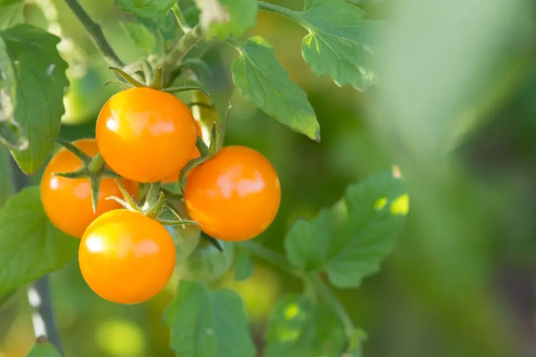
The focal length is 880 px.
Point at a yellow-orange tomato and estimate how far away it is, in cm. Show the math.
Pixel: (145, 134)
Edges: (97, 123), (194, 145)
Span in pixels = sqrt((194 - 97)^2 + (145 - 123)^2) = 99 px
Actual span ≈ 2.7 cm
Depth = focal length * actual span / span in pixels = 880 * 2.7 / 99 = 24.0 cm
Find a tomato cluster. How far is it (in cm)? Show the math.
Pixel: (137, 229)
Edges: (42, 196), (278, 199)
Span in pixels = sqrt((278 - 42)^2 + (199 - 196)^2) = 236 px
Actual span ≈ 6.5 cm
Depth = focal length * actual span / span in pixels = 880 * 6.5 / 236 = 24.2 cm
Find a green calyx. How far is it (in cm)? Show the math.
Pixel: (149, 80)
Edges: (109, 68), (207, 93)
Span in pixels = sqrt((207 - 109)^2 + (93 - 68)^2) = 101 px
Actual span ≈ 2.9 cm
Depth = focal length * actual span / span in pixels = 880 * 2.9 / 101 = 25.3 cm
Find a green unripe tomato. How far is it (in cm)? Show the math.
Pixel: (207, 262)
Edges: (177, 275), (233, 250)
Span in pixels = sqrt((233 - 177)^2 + (275 - 250)^2) = 61 px
Actual span ≈ 2.1 cm
Depth = focal length * actual span / span in pixels = 880 * 2.1 / 61 = 30.3 cm
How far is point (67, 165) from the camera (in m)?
0.267
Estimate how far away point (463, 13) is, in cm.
15.1
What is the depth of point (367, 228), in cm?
34.2
